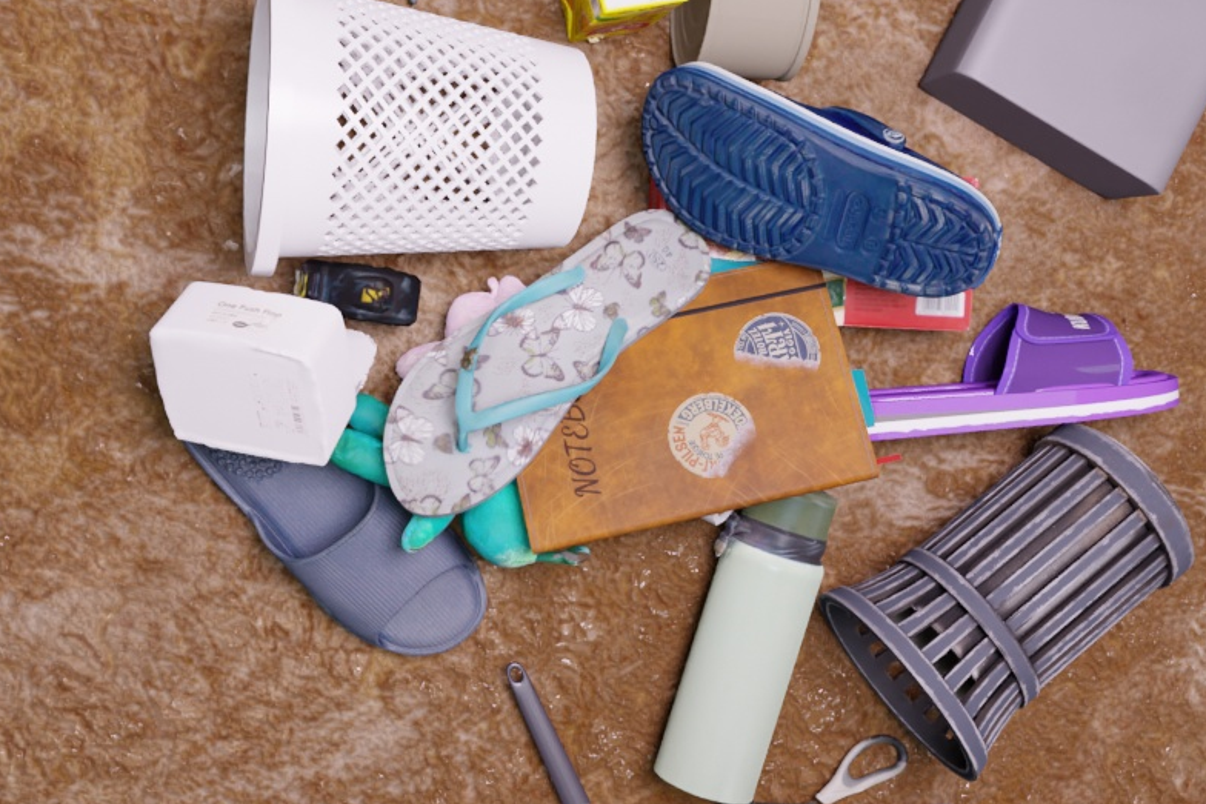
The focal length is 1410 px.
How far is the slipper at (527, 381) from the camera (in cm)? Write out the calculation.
Edges: (673, 215), (393, 494)
Real size across the view ≈ 25.5 cm
Apparent size = sqrt((673 - 393)^2 + (494 - 215)^2) = 395 px
Depth = focal length * real size / apparent size = 1410 * 25.5 / 395 = 91.0 cm
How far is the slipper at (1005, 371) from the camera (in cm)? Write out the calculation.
Edges: (871, 404), (1174, 377)
Real size across the view ≈ 22.3 cm
Apparent size = sqrt((1174 - 871)^2 + (404 - 377)^2) = 304 px
Depth = focal length * real size / apparent size = 1410 * 22.3 / 304 = 103.4 cm
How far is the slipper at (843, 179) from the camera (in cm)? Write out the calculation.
Edges: (641, 129), (1000, 245)
Real size across the view ≈ 25.3 cm
Apparent size = sqrt((1000 - 641)^2 + (245 - 129)^2) = 377 px
Depth = focal length * real size / apparent size = 1410 * 25.3 / 377 = 94.6 cm
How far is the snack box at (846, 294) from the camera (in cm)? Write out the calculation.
Edges: (647, 207), (971, 315)
Real size across the view ≈ 24.7 cm
Apparent size = sqrt((971 - 647)^2 + (315 - 207)^2) = 342 px
Depth = focal length * real size / apparent size = 1410 * 24.7 / 342 = 101.8 cm
